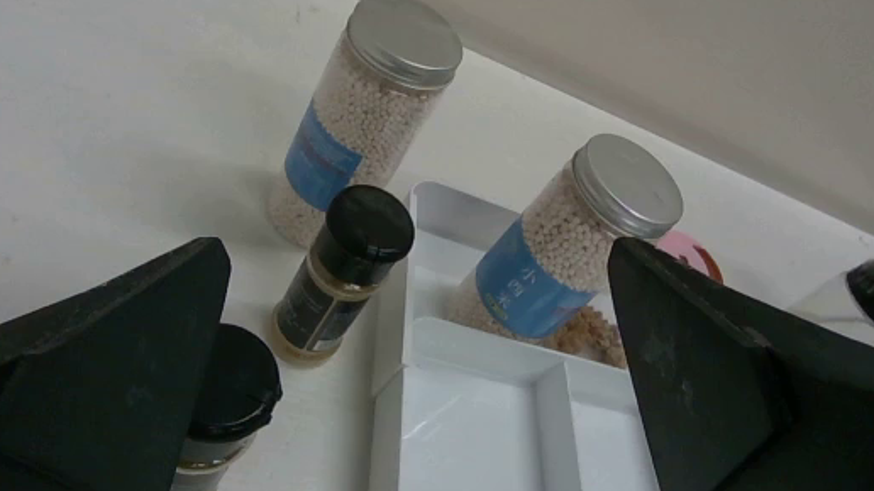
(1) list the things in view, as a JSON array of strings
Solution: ["clear jar of pale beads with silver lid", "clear jar of pale beads with silver lid", "black-capped bottle with dark label", "black-capped bottle", "white divided tray", "black gripper fingers"]
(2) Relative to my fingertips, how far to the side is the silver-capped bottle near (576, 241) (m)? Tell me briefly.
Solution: My estimate is 0.072 metres right.
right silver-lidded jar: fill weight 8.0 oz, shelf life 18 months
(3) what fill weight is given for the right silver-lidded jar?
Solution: 8.0 oz
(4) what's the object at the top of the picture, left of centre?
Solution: It's a clear jar of small pale beads with a silver lid and a blue label.
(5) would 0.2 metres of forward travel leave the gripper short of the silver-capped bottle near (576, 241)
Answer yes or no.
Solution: No
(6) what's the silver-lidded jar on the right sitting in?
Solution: the white divided tray
